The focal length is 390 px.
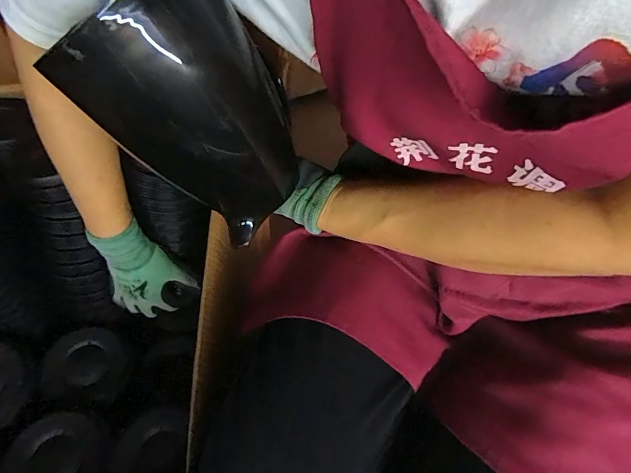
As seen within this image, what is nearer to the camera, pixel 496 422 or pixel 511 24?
pixel 511 24

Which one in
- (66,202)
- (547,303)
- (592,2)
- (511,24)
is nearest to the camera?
(592,2)

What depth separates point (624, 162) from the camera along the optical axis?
7.77 inches

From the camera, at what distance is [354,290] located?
329mm

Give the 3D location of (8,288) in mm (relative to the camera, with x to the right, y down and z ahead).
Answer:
(-394, 67, 465)

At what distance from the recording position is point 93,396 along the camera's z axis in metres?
0.492

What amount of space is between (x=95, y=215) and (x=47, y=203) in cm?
9.0

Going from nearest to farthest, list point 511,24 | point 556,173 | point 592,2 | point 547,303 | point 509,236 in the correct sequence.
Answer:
point 592,2 → point 511,24 → point 556,173 → point 509,236 → point 547,303

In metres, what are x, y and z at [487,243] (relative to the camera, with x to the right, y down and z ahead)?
(0.113, 0.005, 0.266)

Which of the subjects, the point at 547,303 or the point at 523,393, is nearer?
the point at 523,393

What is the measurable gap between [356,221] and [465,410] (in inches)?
6.72

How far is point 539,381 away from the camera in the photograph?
29.2cm

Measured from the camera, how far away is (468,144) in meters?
0.243

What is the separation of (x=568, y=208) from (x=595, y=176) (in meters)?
0.026

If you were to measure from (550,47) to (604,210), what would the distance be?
10.7 centimetres

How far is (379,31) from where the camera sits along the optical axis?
201 millimetres

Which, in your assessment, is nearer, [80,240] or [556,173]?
[556,173]

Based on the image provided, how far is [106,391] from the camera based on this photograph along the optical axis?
0.499 metres

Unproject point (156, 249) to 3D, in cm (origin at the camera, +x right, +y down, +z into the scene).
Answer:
(-19.8, 1.7, 46.5)

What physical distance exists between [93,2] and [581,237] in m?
0.350

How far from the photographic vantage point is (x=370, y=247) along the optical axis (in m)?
0.357

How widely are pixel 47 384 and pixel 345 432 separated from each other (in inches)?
17.43

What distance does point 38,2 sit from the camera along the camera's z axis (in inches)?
10.41
